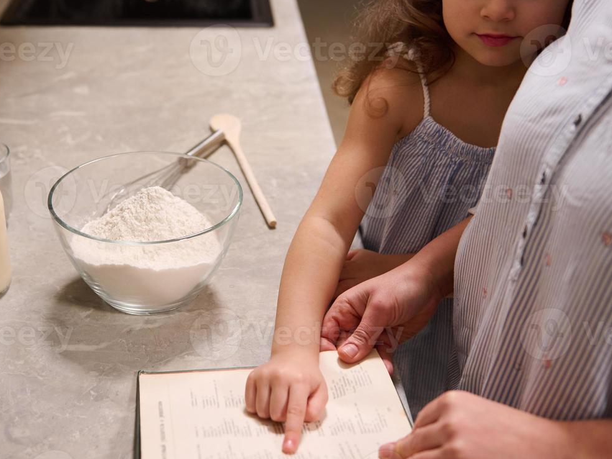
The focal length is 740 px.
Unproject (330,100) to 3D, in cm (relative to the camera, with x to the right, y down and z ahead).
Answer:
(11, -59, 342)

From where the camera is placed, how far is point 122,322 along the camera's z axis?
2.92ft

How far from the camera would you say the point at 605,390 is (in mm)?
710

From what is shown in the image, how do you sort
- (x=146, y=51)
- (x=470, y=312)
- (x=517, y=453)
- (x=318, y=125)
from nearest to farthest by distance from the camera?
(x=517, y=453) < (x=470, y=312) < (x=318, y=125) < (x=146, y=51)

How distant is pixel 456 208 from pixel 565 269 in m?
0.43

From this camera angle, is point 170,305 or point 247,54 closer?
point 170,305

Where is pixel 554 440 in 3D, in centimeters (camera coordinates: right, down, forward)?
(22, 19, 69)

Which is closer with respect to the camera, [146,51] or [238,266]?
[238,266]

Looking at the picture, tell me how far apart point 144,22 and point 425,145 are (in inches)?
38.2

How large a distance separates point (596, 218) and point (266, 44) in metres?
1.14

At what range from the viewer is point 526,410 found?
0.76 metres

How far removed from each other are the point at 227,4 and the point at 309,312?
4.60 ft

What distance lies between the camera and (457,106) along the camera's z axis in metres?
1.07

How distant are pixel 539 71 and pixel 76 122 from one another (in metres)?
0.84

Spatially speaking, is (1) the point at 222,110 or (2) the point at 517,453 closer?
(2) the point at 517,453

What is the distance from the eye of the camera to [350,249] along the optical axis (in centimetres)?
109

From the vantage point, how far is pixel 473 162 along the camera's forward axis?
1068 mm

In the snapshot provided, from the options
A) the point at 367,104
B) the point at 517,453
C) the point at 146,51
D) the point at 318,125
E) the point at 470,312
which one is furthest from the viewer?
the point at 146,51

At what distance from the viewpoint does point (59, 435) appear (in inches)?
28.9

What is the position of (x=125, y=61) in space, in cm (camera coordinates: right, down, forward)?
(-39, -36, 156)

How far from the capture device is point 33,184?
1.13 m

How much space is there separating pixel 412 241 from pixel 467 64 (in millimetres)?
271

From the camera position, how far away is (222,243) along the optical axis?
90 cm
